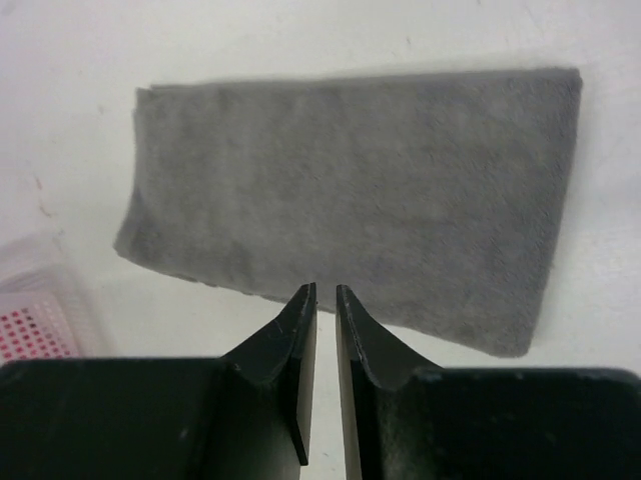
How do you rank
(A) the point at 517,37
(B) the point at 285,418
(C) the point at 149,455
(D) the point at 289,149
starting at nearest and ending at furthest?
(C) the point at 149,455, (B) the point at 285,418, (A) the point at 517,37, (D) the point at 289,149

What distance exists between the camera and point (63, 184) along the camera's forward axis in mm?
473

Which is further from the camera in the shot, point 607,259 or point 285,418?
point 607,259

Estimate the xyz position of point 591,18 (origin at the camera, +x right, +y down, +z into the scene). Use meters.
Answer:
(0.156, -0.135, 0.231)

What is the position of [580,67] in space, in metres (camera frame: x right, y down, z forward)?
(0.155, -0.110, 0.239)

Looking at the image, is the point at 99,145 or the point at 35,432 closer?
the point at 35,432

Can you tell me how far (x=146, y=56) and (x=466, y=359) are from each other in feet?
1.308

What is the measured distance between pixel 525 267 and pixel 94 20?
17.84 inches

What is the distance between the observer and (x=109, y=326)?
51.0 centimetres

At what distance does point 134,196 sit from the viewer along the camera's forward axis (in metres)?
0.419

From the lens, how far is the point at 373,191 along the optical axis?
12.12 inches

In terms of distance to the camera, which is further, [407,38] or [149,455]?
[407,38]

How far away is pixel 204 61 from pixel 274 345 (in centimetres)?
33.4

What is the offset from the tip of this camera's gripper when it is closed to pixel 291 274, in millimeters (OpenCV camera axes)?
(-31, 7, 197)

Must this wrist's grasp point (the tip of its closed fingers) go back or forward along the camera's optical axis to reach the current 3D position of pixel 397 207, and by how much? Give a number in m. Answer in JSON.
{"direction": "forward", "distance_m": 0.151}

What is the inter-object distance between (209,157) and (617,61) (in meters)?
0.317

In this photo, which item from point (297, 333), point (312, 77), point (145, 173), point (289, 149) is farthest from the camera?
point (145, 173)

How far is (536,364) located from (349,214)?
0.605ft

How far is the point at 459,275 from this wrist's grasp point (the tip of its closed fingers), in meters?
0.165

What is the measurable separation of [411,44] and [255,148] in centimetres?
15.3

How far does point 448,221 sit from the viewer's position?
285mm

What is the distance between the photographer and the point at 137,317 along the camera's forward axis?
18.89 inches

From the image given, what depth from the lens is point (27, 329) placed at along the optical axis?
0.492 meters

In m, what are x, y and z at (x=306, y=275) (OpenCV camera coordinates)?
(-0.019, 0.025, 0.340)

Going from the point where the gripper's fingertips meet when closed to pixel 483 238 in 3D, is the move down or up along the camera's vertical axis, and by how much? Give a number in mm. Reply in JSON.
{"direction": "up", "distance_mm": 23}

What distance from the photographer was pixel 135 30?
0.369 meters

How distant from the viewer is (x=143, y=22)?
36.3 centimetres
